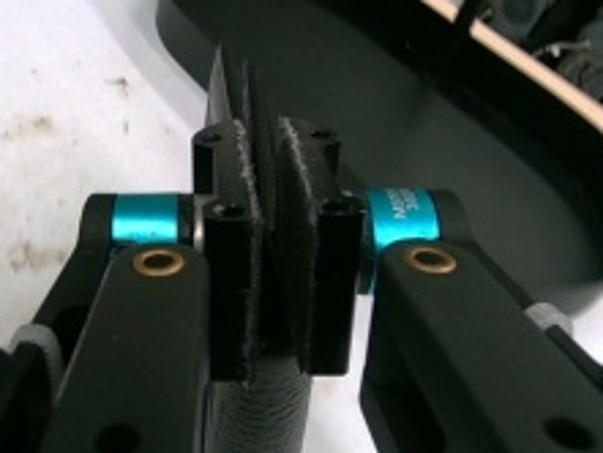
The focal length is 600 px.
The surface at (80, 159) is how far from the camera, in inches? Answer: 9.8
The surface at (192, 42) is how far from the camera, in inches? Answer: 11.7
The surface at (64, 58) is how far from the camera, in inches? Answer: 11.4
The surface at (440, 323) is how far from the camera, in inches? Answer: 2.7
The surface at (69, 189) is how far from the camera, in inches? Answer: 9.3
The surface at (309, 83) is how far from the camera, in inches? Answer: 13.2
